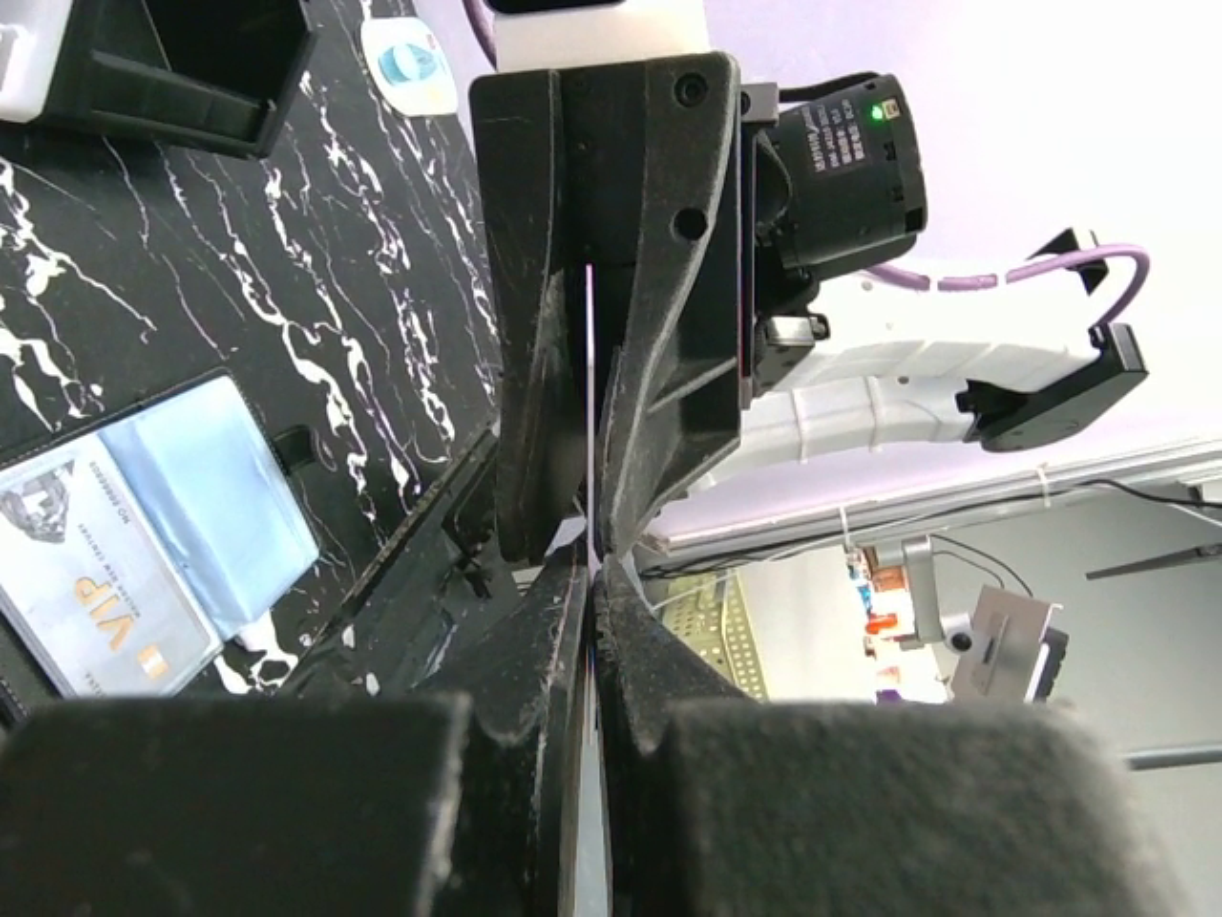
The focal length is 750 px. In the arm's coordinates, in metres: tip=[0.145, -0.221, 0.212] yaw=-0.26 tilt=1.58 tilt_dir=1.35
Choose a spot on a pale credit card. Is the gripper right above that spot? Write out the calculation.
Pale credit card: at (96, 600)
Going straight down, the gripper lands: left of the picture
Offset right in the picture ≈ 0.027 m
Offset up in the picture ≈ 0.046 m
Picture right, in the arm's axes = (cos(yaw), sin(yaw)) = (cos(-0.26), sin(-0.26)) = (0.966, -0.257)
Picture up, in the arm's axes = (-sin(yaw), cos(yaw)) = (0.257, 0.966)
Move = offset right × picture right + offset up × picture up = 0.027 × (0.966, -0.257) + 0.046 × (0.257, 0.966) = (0.038, 0.037) m
Goal = tip + move = (0.145, -0.221) + (0.038, 0.037) = (0.183, -0.184) m
Distance to move = √(0.038² + 0.037²) = 0.053 m
Lined up (within 0.02 m)? 0.053 ≥ 0.02, so no
